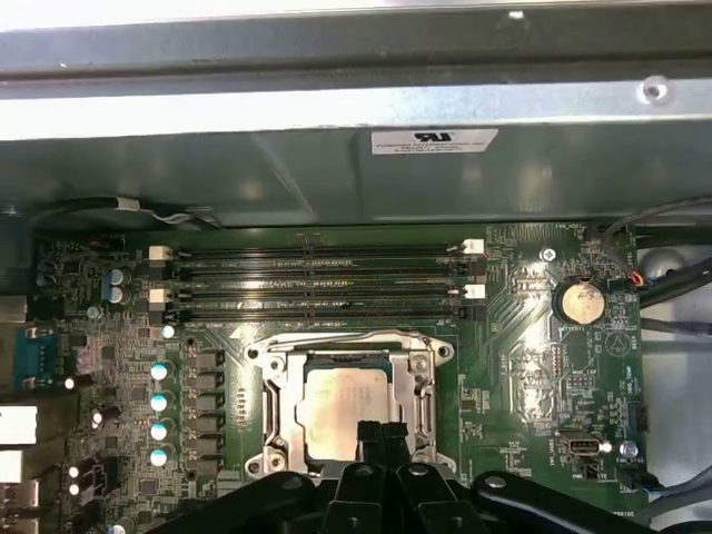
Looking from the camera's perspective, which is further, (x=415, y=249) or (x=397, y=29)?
(x=415, y=249)

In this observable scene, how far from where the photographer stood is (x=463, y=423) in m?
0.214

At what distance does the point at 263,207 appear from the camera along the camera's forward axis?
18.7cm

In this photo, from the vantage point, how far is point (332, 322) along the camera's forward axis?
0.218 m

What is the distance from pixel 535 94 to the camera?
7.1 cm

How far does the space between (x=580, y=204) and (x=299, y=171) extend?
11.8cm

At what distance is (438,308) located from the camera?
21.5cm

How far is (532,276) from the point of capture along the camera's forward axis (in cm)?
21.6

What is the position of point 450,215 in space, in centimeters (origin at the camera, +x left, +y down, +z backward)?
(-4.5, -2.7, -20.7)

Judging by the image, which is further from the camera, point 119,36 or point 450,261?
point 450,261

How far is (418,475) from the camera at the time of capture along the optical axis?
4.45 inches

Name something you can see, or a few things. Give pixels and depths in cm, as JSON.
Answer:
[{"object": "cpu cover", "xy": [422, 379], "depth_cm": 21.0}, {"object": "round silver battery", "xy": [579, 302], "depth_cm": 20.9}]

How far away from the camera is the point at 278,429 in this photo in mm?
213

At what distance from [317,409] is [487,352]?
87 mm

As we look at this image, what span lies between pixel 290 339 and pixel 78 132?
0.513ft

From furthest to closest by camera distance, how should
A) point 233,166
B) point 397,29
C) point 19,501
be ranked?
point 19,501 > point 233,166 > point 397,29

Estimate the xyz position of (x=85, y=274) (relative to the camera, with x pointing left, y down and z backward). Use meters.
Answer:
(0.138, 0.001, -0.225)

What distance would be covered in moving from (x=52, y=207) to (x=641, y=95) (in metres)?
0.186
